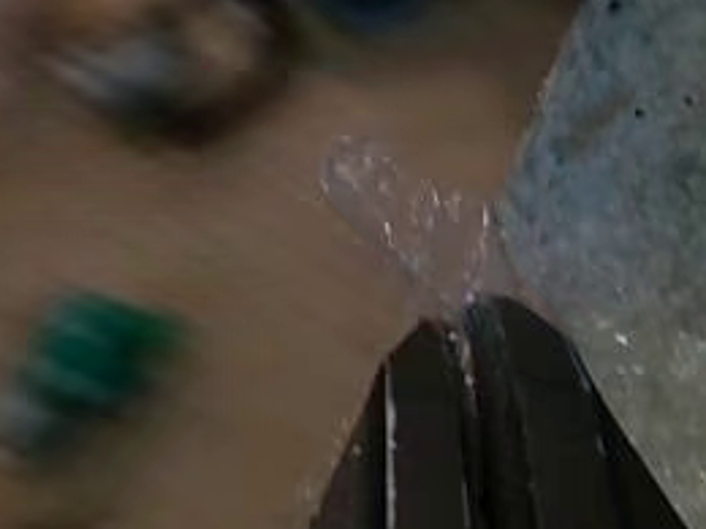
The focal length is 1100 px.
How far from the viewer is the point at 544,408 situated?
0.085 m

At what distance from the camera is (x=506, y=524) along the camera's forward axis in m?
0.077

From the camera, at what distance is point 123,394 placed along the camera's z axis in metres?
0.319

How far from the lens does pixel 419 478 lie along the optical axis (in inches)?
3.21

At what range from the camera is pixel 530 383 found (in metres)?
0.088

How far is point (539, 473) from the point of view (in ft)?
0.260

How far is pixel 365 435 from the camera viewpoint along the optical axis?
3.57 inches

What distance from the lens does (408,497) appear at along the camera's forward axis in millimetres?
80

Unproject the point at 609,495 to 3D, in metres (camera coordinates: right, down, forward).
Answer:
(0.018, 0.016, 0.078)

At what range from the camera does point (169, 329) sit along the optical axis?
330 millimetres
